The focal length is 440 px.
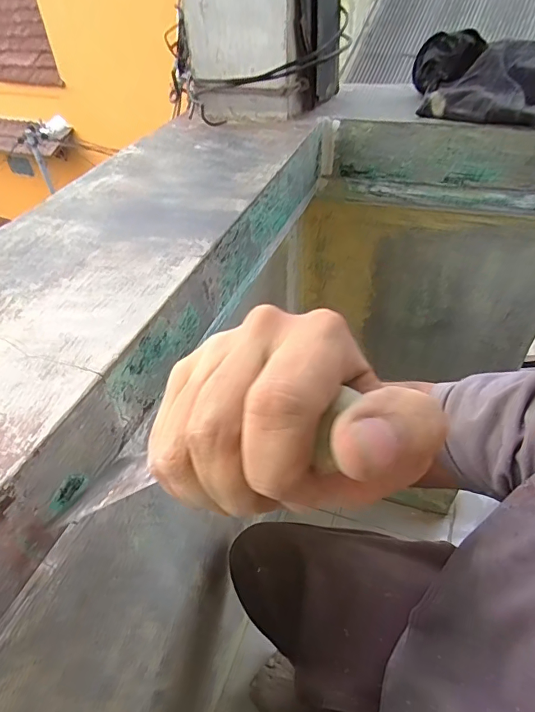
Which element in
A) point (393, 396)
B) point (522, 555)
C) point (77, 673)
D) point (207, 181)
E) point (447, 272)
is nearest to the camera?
point (393, 396)

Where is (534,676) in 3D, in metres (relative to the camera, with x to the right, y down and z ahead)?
(0.136, 0.165, 0.213)

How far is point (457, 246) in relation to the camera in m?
0.770

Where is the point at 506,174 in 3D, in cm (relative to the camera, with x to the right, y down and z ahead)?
(32.1, -24.0, 64.1)

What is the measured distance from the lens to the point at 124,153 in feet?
1.929

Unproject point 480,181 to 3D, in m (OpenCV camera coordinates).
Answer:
(0.294, -0.237, 0.659)

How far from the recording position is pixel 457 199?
0.686m

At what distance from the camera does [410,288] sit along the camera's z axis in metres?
0.833

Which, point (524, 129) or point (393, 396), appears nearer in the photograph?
point (393, 396)

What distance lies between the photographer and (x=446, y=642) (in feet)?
0.983

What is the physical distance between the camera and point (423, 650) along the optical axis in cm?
32.8

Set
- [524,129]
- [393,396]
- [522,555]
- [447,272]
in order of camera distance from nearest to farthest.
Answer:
[393,396] < [522,555] < [524,129] < [447,272]

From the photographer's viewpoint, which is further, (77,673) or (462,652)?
(77,673)

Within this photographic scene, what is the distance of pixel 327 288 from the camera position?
87.3 centimetres

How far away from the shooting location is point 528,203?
0.659 meters

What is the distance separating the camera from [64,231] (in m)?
0.430

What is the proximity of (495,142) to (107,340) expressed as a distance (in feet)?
1.893

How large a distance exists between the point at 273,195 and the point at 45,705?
0.534 metres

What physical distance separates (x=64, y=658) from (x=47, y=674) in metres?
0.018

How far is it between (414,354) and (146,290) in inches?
26.15

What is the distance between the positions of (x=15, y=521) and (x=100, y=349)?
117mm

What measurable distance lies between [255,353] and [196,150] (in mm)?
526

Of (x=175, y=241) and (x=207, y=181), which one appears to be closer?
(x=175, y=241)
